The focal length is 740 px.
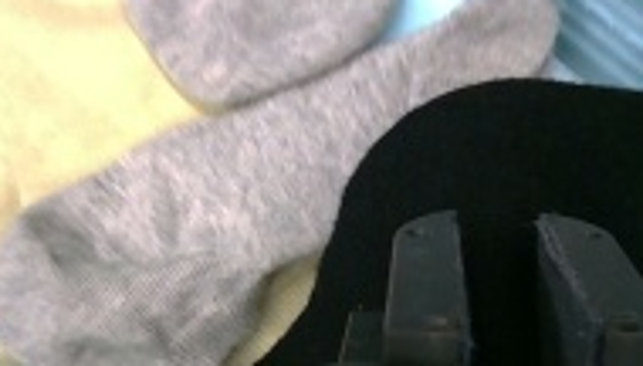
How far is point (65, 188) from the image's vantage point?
7.40 inches

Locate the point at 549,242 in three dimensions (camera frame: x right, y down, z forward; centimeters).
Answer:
(3.2, 0.8, 10.0)

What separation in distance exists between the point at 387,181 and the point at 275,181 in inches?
1.74

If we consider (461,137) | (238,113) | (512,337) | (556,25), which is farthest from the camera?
(238,113)

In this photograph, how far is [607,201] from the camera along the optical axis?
0.418ft

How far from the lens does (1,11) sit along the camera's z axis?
0.211 metres

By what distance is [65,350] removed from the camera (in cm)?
17.0

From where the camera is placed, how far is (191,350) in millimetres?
171

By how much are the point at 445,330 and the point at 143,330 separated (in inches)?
4.16

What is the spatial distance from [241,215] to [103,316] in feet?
0.121

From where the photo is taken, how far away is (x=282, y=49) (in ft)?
0.613

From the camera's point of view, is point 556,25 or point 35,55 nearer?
point 556,25

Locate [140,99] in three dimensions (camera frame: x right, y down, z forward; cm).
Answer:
(-4.5, -2.1, 19.8)

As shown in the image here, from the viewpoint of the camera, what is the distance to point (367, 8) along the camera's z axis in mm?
188

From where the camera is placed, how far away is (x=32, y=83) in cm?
20.4

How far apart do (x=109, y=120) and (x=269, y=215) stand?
54mm

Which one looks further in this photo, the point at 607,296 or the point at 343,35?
the point at 343,35
